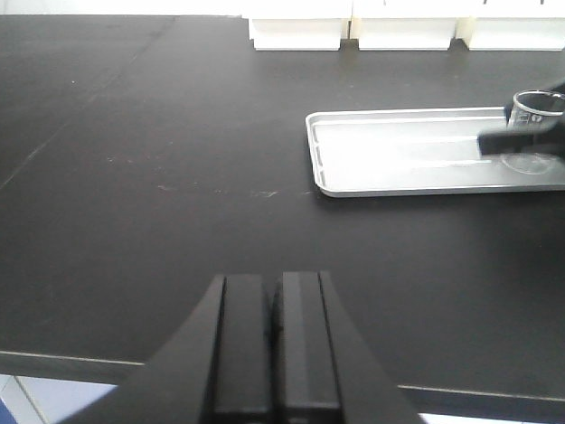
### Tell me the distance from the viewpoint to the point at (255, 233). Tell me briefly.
The z-distance from the camera to the point at (255, 233) is 34.0 cm.

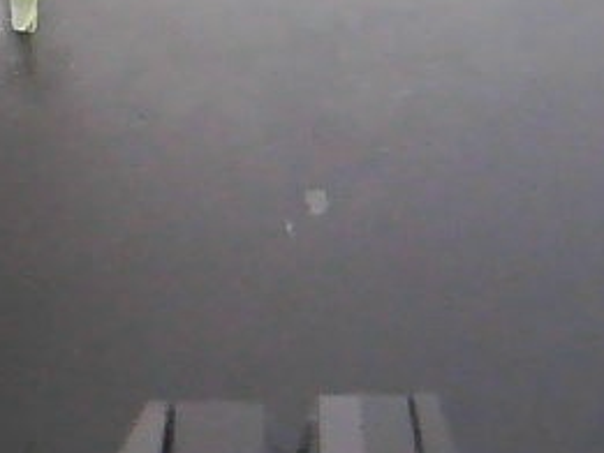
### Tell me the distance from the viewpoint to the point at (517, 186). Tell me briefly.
The z-distance from the camera to the point at (517, 186) is 37.6 cm.

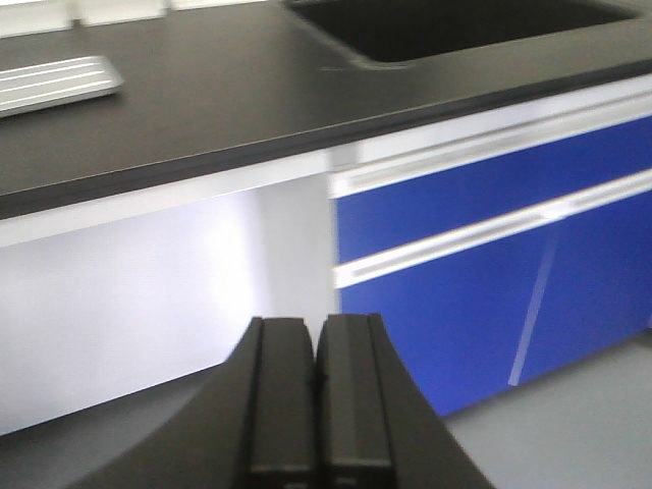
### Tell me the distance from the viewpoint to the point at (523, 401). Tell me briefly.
The z-distance from the camera to the point at (523, 401) is 122.7 cm.

